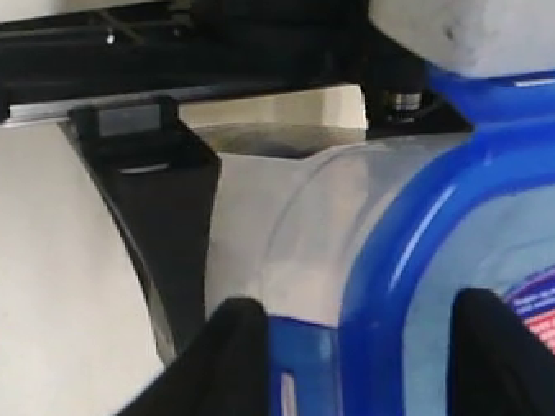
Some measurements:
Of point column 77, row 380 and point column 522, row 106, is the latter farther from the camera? No.
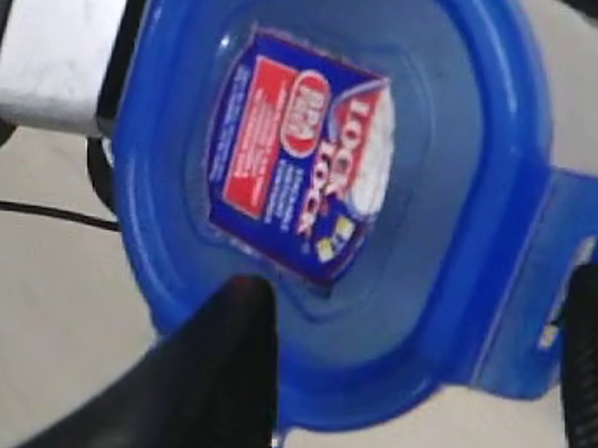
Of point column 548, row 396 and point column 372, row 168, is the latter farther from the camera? No.
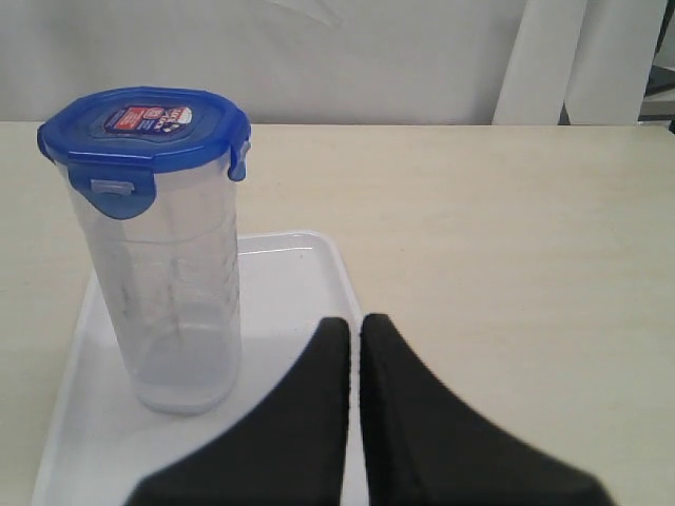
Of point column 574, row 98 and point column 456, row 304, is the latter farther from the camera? No.
